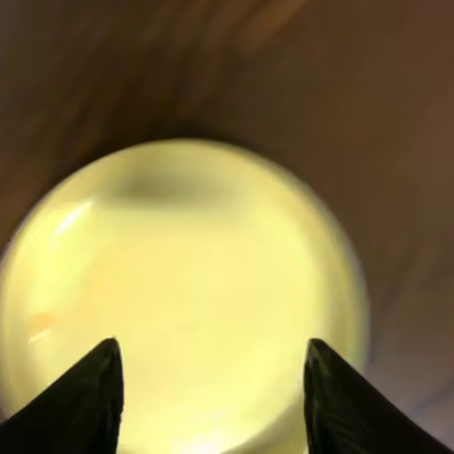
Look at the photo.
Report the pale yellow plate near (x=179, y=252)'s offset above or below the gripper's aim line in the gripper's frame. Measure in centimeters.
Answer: down by 4.3
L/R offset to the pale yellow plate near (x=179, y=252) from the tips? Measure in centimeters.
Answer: left by 1.7
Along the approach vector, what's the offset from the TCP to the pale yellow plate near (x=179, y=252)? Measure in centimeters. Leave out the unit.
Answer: 13.9
